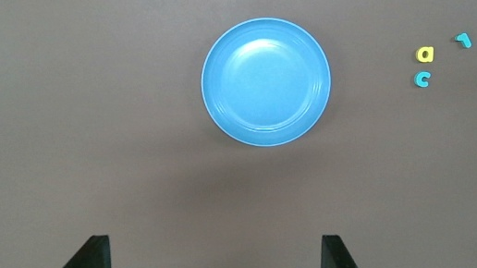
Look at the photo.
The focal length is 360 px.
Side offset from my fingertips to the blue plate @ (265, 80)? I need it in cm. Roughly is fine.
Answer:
About 5 centimeters right, I think.
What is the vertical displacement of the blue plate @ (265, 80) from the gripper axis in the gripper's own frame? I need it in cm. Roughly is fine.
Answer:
Nudge it 7 centimeters up.
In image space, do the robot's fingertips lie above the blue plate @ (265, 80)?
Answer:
No.
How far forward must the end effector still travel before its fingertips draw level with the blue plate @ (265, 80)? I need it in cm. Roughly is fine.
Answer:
I'd say 41 centimeters.
